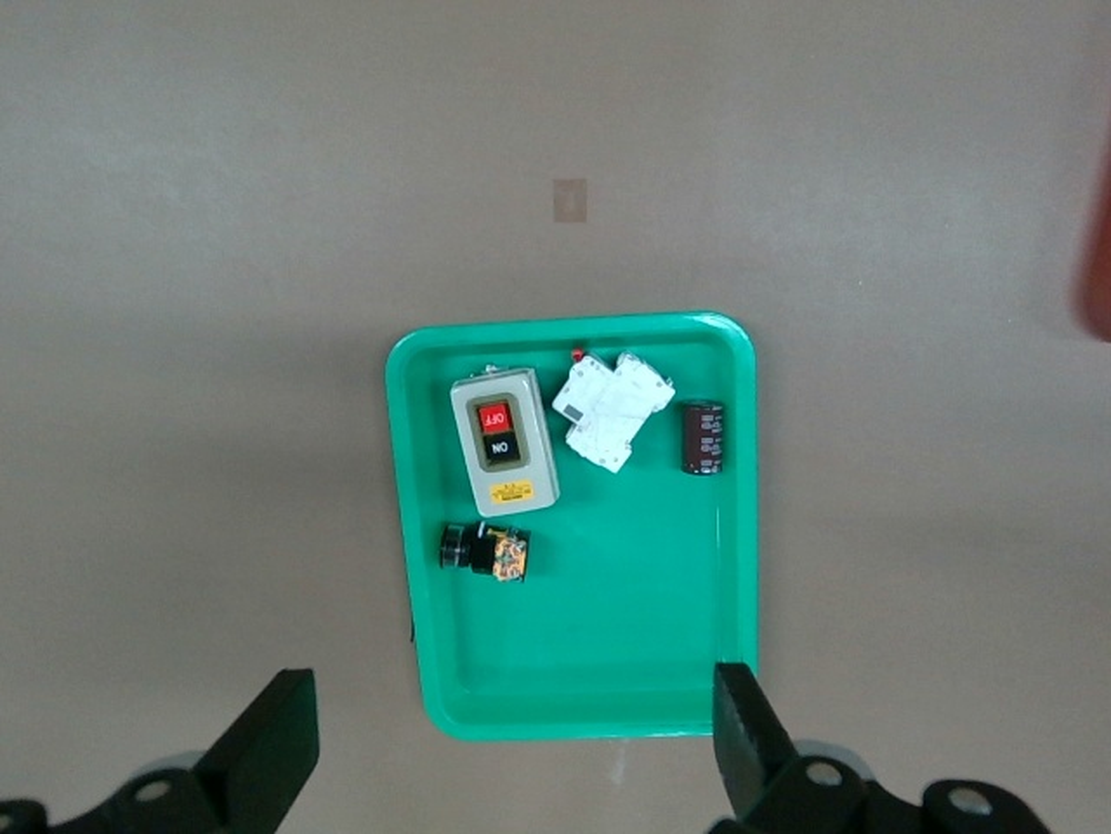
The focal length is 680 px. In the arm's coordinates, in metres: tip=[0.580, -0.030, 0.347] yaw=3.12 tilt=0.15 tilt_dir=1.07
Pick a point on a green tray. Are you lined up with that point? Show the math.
Green tray: at (599, 647)
Going straight down, the gripper lands at: (577, 412)
Gap right in the picture ≈ 0.014 m
Gap up in the picture ≈ -0.203 m
Picture right, in the arm's axes = (cos(yaw), sin(yaw)) = (cos(3.12), sin(3.12)) = (-1.000, 0.022)
Picture up, in the arm's axes = (-sin(yaw), cos(yaw)) = (-0.022, -1.000)
Move = gap right × picture right + gap up × picture up = 0.014 × (-1.000, 0.022) + (-0.203) × (-0.022, -1.000) = (-0.010, 0.203) m
Goal = tip + move = (0.580, -0.030) + (-0.010, 0.203) = (0.570, 0.173) m
Distance to move = √((-0.010)² + 0.203²) = 0.203 m
Lined up (within 0.02 m)? 0.203 ≥ 0.02, so no
